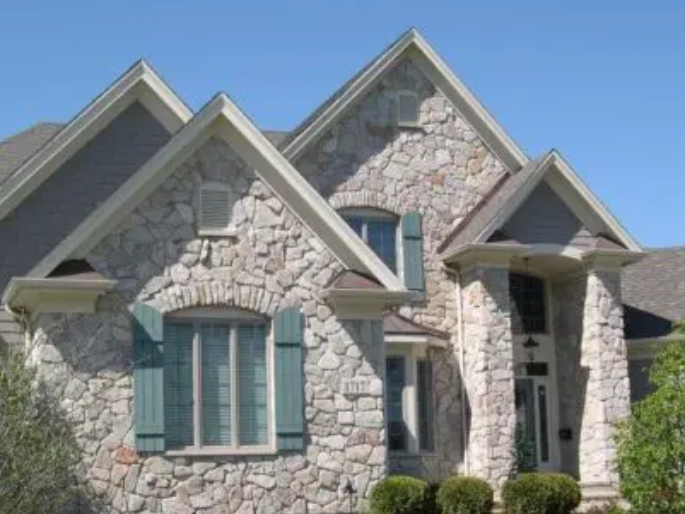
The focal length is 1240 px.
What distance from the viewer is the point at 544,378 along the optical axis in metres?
24.7

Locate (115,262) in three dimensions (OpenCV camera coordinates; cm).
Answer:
(-300, 7, 1629)

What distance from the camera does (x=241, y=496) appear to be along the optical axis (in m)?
16.5

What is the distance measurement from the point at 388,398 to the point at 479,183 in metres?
4.93

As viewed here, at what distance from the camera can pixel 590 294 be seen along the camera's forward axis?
23.5 meters

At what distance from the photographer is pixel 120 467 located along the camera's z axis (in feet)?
52.3

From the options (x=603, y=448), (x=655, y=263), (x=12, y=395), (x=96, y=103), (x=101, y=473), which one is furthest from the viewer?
(x=655, y=263)

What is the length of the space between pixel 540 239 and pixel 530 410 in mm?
3713

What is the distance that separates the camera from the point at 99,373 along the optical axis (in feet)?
52.7

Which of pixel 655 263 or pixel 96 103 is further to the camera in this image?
pixel 655 263

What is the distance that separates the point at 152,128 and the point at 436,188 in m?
6.05

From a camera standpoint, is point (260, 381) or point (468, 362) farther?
point (468, 362)

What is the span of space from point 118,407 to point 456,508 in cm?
492

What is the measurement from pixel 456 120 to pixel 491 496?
910 centimetres

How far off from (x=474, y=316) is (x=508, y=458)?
263cm

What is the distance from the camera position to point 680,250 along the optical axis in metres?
30.3

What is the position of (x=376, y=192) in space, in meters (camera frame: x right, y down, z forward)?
(0.64, -1.22, 23.43)

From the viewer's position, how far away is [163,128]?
20.5 meters

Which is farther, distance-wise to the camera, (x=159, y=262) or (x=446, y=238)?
(x=446, y=238)

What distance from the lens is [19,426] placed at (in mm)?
10784

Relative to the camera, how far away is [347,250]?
1734cm

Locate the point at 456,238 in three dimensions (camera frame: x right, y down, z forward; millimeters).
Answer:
(2142, -351, 23291)

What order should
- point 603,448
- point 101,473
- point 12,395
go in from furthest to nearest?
1. point 603,448
2. point 101,473
3. point 12,395
